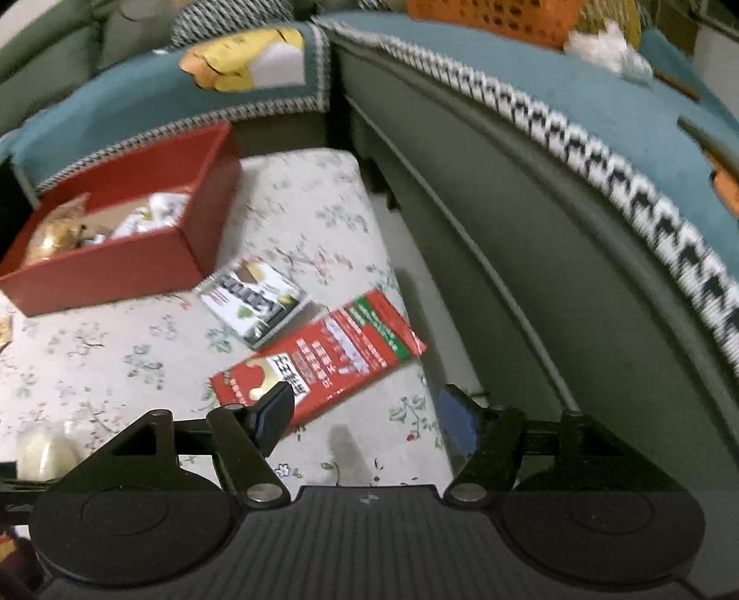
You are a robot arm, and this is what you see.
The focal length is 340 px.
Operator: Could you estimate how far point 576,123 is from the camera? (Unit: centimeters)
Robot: 15.1cm
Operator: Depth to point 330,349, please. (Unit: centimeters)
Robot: 21.8cm
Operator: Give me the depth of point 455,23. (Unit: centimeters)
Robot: 35.3cm
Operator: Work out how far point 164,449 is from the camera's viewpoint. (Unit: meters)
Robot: 0.064m
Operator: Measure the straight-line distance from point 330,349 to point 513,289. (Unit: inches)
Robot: 5.7in
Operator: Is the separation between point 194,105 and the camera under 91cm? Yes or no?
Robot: Yes
